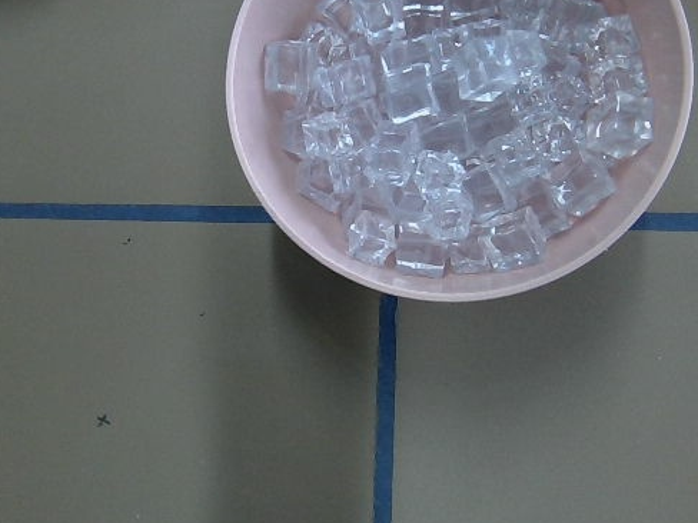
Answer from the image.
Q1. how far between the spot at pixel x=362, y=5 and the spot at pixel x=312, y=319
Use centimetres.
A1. 17.5 centimetres

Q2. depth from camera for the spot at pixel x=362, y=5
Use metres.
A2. 0.333 metres

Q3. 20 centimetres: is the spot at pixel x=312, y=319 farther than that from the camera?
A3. yep

